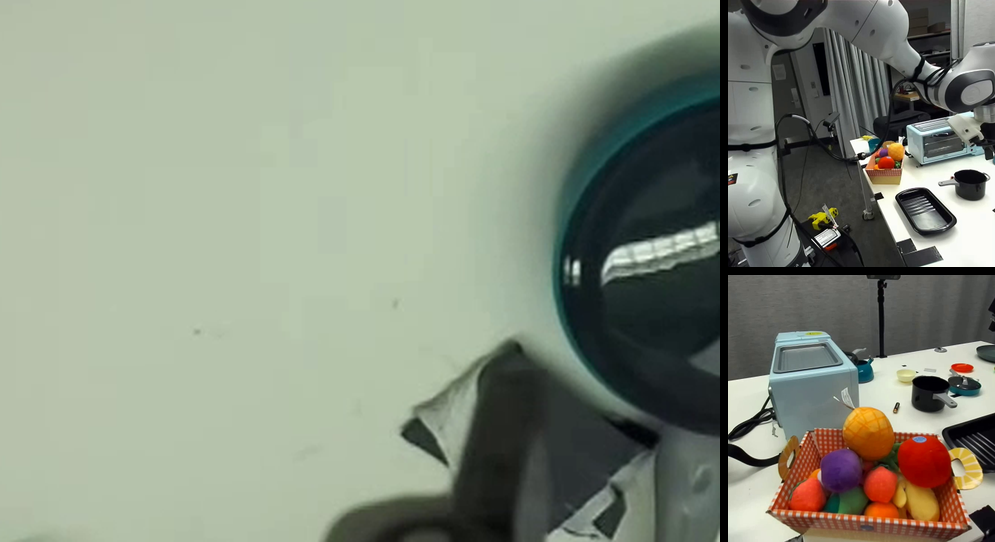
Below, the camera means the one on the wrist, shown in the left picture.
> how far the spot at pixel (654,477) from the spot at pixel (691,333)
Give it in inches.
approx. 3.3 in
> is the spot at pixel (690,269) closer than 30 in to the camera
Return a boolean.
true
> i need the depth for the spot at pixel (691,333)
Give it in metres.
approx. 0.361 m
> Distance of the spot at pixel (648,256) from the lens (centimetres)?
approx. 35.1 cm
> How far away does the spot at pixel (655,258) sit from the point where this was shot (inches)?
approx. 13.8 in
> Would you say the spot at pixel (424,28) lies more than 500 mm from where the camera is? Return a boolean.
false
